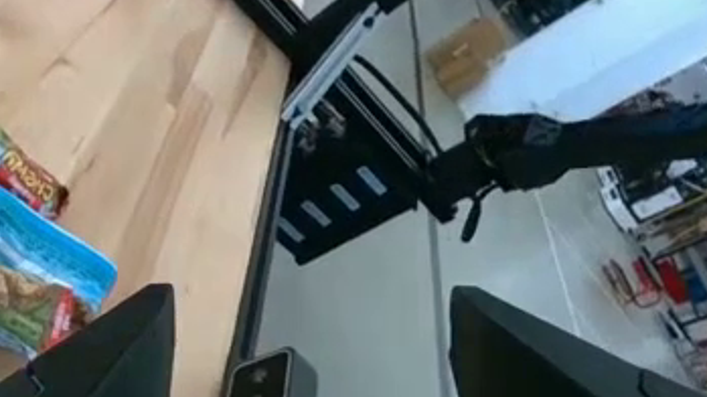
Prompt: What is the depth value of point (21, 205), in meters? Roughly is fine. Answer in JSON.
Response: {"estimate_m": 0.29}

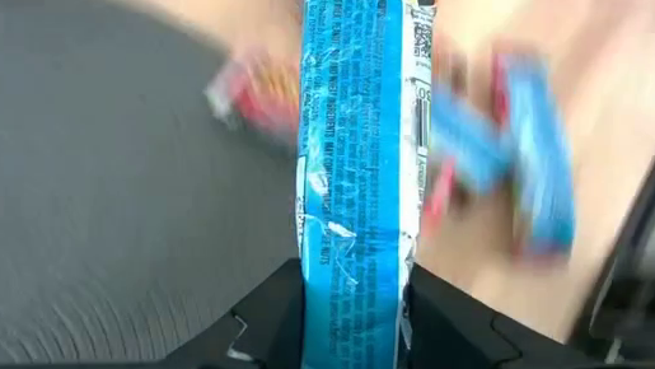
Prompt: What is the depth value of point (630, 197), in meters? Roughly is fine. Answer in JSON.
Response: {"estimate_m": 0.27}

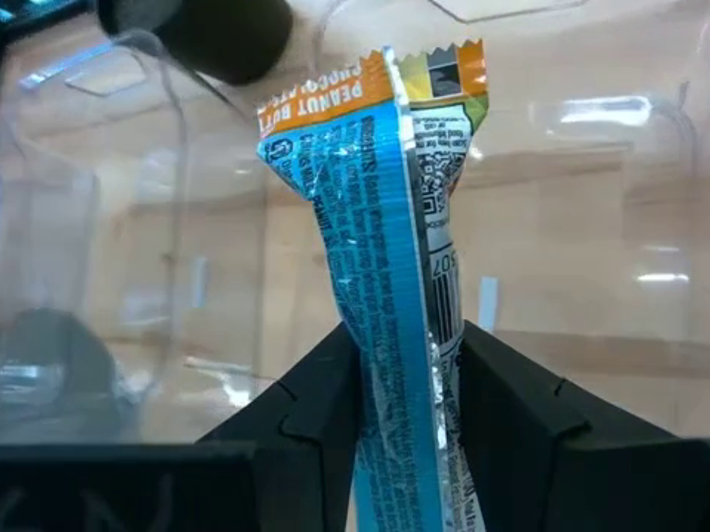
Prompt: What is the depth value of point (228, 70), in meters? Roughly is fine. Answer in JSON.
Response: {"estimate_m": 0.36}

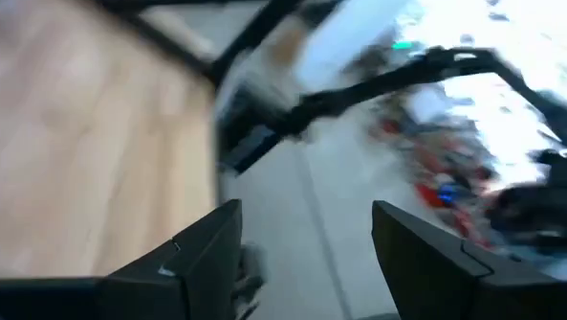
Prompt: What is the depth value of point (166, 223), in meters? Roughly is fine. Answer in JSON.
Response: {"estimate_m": 0.36}

